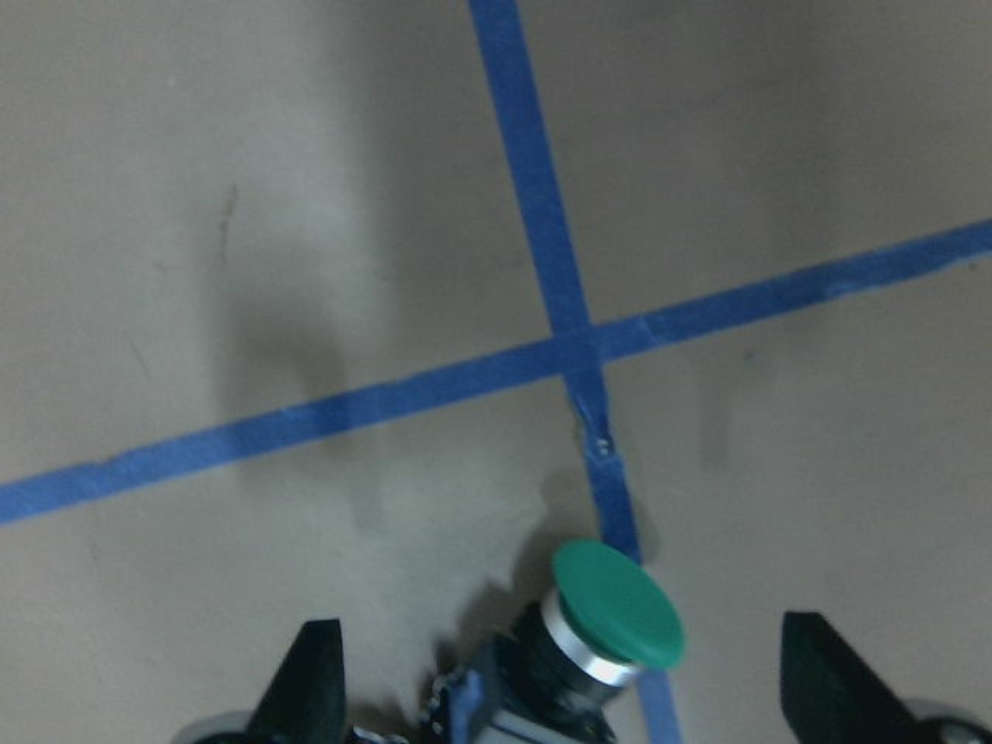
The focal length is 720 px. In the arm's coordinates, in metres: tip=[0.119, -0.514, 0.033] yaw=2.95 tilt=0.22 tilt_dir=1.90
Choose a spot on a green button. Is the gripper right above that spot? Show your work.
Green button: pixel (617, 611)
Going straight down, the gripper lands at: (530, 541)
Gap right in the picture ≈ 0.017 m
Gap up in the picture ≈ -0.005 m
Picture right, in the arm's axes = (cos(yaw), sin(yaw)) = (cos(2.95), sin(2.95)) = (-0.982, 0.190)
Picture up, in the arm's axes = (-sin(yaw), cos(yaw)) = (-0.190, -0.982)
Move = gap right · picture right + gap up · picture up = 0.017 · (-0.982, 0.190) + (-0.005) · (-0.190, -0.982) = (-0.016, 0.008) m
New position = tip + move = (0.119, -0.514) + (-0.016, 0.008) = (0.103, -0.506) m
Distance to move = √((-0.016)² + 0.008²) = 0.018 m
Lined up (within 0.02 m)? 0.018 < 0.02, so yes
